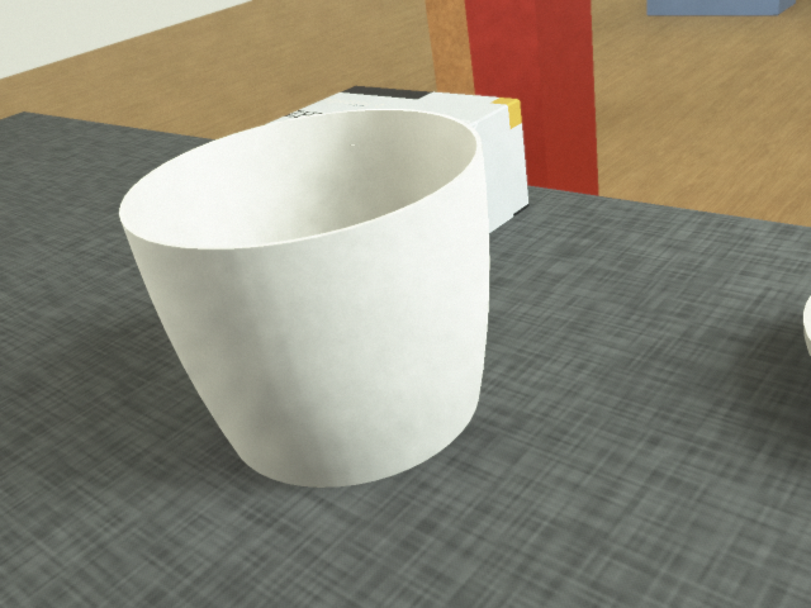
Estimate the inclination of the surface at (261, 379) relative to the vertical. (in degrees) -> about 6°
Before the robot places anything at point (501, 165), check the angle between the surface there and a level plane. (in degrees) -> about 90°
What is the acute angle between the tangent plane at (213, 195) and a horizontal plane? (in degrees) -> about 88°
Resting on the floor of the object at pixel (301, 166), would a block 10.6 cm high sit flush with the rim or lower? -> no
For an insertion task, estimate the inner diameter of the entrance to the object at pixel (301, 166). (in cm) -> about 9.4 cm
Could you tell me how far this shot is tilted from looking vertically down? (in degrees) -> about 61°
